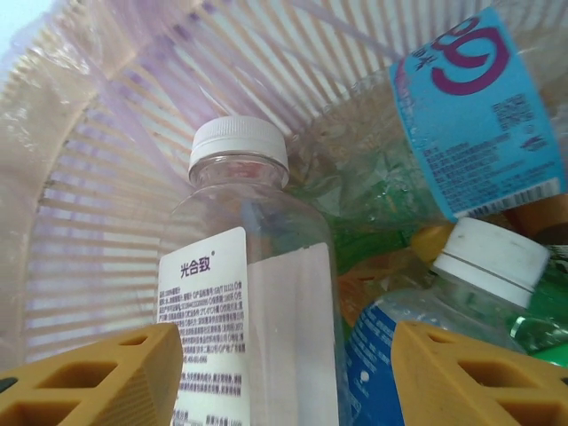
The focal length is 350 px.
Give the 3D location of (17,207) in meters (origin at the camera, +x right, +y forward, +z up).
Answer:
(-0.082, 0.106, 0.002)

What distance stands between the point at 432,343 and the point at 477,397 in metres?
0.02

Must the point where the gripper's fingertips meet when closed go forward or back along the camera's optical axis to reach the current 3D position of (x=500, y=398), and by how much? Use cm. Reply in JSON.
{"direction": "back", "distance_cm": 3.5}

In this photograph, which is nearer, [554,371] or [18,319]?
[554,371]

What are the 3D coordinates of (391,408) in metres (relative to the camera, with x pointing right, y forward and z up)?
(0.032, 0.105, -0.059)

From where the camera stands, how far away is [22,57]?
9.1 cm

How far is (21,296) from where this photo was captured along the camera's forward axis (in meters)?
0.11

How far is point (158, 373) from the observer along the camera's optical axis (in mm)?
79

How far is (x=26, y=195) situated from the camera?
4.24 inches

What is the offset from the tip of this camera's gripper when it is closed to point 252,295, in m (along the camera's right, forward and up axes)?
(-0.010, 0.011, 0.009)

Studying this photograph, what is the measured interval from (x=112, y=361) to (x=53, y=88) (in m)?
0.08

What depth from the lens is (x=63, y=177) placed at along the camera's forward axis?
11.8cm

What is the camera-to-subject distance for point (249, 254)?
4.30 inches

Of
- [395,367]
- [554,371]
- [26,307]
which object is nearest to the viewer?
[554,371]

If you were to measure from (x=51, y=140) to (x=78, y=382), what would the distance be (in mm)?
75

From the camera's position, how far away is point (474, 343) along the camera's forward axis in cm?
7.7

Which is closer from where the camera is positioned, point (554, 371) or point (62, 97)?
point (554, 371)

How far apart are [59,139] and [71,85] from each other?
1.8cm

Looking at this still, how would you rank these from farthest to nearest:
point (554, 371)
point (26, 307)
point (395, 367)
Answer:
1. point (26, 307)
2. point (395, 367)
3. point (554, 371)

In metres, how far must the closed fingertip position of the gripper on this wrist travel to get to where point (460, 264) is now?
0.06

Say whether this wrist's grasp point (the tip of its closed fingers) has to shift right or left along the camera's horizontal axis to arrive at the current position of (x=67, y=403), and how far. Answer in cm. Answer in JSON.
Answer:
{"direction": "left", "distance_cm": 3.7}

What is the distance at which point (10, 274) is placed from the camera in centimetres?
10.8

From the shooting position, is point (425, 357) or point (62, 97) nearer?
point (425, 357)

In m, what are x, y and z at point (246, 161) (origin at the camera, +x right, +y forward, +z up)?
(-0.014, 0.130, 0.019)

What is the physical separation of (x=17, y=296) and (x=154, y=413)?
68 millimetres

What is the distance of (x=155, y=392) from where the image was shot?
0.257 feet

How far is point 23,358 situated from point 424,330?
0.12 metres
